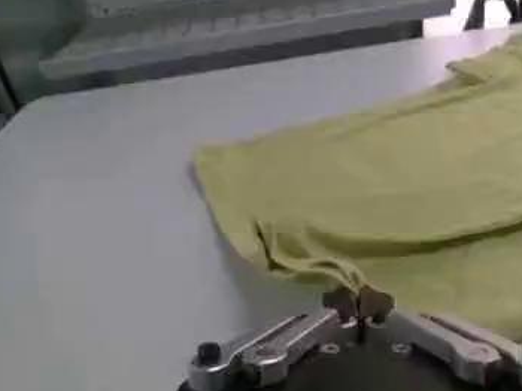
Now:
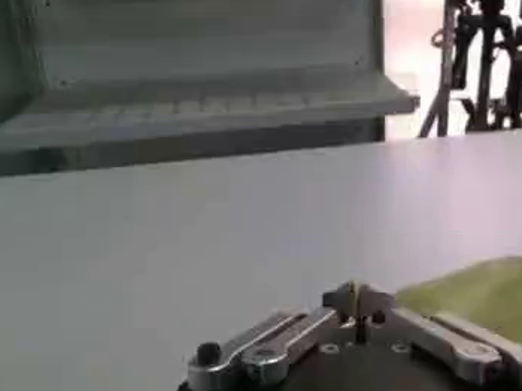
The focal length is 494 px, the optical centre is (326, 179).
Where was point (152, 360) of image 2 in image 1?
[198, 230]
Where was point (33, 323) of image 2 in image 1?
[100, 208]
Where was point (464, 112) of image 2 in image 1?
[506, 12]
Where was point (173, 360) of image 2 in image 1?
[215, 230]
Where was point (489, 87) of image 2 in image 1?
out of view
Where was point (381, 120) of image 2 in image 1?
[418, 23]
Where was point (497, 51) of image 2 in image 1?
out of view
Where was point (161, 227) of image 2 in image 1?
[202, 129]
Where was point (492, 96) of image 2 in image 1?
out of view
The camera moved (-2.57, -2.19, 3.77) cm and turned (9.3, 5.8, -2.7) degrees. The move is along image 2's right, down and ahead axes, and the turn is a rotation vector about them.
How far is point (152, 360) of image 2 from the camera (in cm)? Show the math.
Same point in image 1: (198, 230)
Lens distortion: small
With the camera's turn undone = (198, 230) rotated by (-9.3, -5.8, 2.7) degrees = (134, 309)
Shift in y = 309 − 360 = -51 px
Pixels from centre = 309 − 179 = 130 px
Depth = (focal length × move down − pixels from centre × move ahead) / shift = (494 × (-2.19) − 130 × 3.77) / (-51) = (-1081.86 − 490.1) / (-51) = -1571.96 / (-51) = 30.8 cm
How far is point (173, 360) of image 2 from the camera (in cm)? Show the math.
Same point in image 1: (215, 230)
Lens distortion: small
With the camera's turn undone = (215, 230) rotated by (-9.3, -5.8, 2.7) degrees = (152, 309)
Shift in y = 309 − 360 = -51 px
Pixels from centre = 309 − 179 = 130 px
Depth = (focal length × move down − pixels from centre × move ahead) / shift = (494 × (-2.19) − 130 × 3.77) / (-51) = (-1081.86 − 490.1) / (-51) = -1571.96 / (-51) = 30.8 cm
